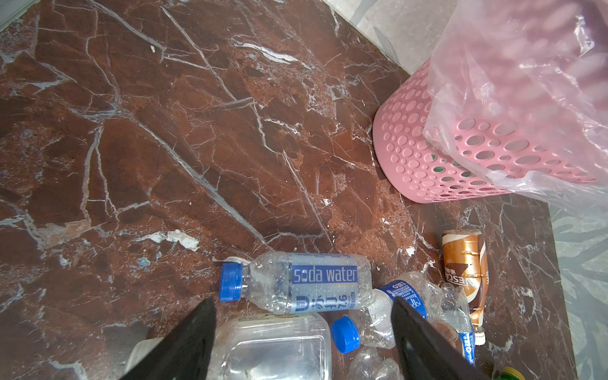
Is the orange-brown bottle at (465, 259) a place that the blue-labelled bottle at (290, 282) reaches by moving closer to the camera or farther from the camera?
Farther
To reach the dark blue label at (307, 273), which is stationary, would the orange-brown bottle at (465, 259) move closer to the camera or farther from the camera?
Closer
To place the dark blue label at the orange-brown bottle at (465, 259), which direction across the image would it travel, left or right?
Right
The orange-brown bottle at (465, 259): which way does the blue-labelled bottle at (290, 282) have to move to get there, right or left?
Right
